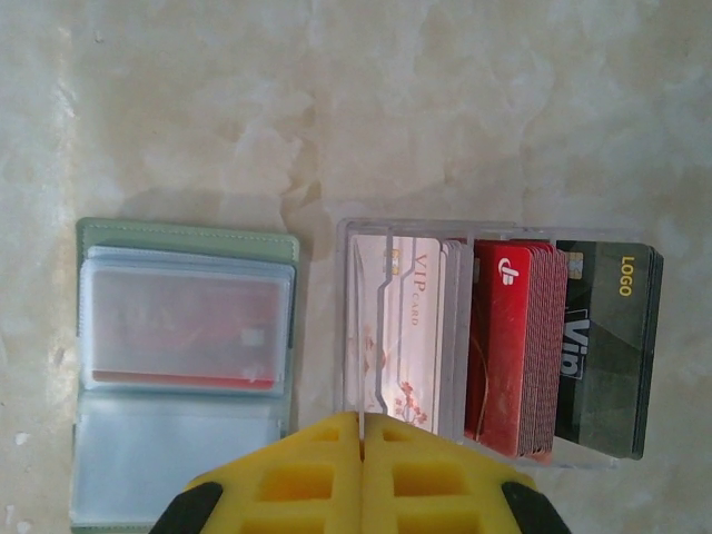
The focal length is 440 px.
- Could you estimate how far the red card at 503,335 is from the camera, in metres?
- Roughly 0.177 m from the viewpoint.
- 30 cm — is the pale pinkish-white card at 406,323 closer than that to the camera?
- Yes.
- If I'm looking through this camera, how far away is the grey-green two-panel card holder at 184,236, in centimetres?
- Maybe 20.8 cm.
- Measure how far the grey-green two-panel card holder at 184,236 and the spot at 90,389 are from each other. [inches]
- ~3.4 in
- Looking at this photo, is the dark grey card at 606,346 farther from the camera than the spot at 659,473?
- No.
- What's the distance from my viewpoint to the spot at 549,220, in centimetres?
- 23.6 cm, roughly.
